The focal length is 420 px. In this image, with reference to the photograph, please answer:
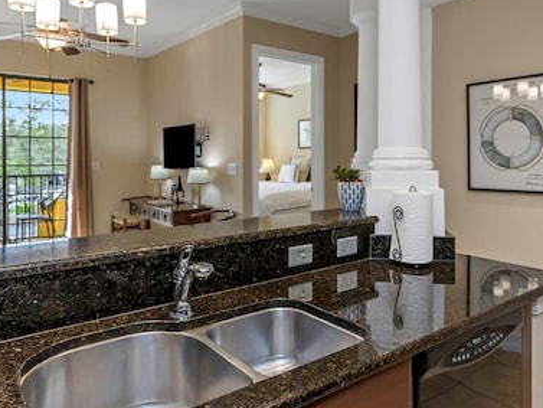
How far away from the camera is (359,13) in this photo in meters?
2.97

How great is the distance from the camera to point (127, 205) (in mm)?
6353

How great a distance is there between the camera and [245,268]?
1.49 meters

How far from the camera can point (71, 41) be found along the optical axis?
10.2 feet

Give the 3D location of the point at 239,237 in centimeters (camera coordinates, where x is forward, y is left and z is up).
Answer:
(146, 11, -11)

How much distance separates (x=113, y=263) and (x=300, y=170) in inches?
267

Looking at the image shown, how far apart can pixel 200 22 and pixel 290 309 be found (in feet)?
14.0

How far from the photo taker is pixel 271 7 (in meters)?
4.21

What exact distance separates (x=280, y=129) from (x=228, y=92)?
440cm

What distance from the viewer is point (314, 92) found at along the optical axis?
16.1ft

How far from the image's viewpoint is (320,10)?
4241 mm

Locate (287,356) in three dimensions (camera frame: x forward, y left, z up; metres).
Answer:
(1.33, -0.05, -0.47)

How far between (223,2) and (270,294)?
3.58 meters

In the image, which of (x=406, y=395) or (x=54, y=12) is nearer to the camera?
(x=406, y=395)

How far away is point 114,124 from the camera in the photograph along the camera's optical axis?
6.18m

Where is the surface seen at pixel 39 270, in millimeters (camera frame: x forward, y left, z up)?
(1092, 585, -166)

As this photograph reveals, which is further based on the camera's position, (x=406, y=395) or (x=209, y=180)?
(x=209, y=180)

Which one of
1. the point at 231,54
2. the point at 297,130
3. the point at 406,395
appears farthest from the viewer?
the point at 297,130

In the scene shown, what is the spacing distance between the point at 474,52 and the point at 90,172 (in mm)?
4955

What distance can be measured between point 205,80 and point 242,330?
13.6 feet

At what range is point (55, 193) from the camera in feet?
19.6

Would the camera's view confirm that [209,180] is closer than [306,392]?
No

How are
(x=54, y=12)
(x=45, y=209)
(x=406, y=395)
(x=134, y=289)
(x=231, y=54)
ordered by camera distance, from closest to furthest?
(x=406, y=395) → (x=134, y=289) → (x=54, y=12) → (x=231, y=54) → (x=45, y=209)
